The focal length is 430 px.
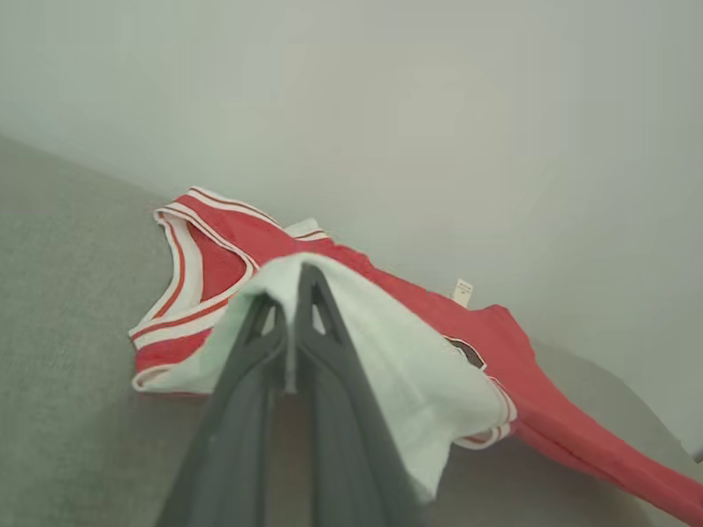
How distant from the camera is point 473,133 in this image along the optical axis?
1.922 ft

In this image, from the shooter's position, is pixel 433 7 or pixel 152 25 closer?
pixel 152 25

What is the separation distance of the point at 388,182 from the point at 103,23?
15.09 inches

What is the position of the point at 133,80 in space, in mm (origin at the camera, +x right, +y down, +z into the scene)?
(-242, -206, 448)

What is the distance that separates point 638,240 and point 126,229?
0.774m

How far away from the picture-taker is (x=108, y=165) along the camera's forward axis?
1.593 feet

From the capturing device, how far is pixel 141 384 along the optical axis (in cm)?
20.1

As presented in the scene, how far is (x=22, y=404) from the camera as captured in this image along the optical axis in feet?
0.529

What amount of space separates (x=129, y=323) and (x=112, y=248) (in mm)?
70

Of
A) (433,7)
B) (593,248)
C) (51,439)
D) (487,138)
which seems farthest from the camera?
(593,248)

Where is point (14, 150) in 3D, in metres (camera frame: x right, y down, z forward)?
(-0.270, -0.092, 0.307)

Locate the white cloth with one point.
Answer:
(390, 347)

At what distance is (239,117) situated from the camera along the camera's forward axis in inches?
19.61

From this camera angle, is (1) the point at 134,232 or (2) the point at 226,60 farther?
(2) the point at 226,60

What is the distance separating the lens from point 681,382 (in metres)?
1.009

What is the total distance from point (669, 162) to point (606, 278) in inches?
7.99

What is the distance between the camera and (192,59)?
45.4 centimetres

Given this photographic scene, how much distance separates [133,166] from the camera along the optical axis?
0.494 m
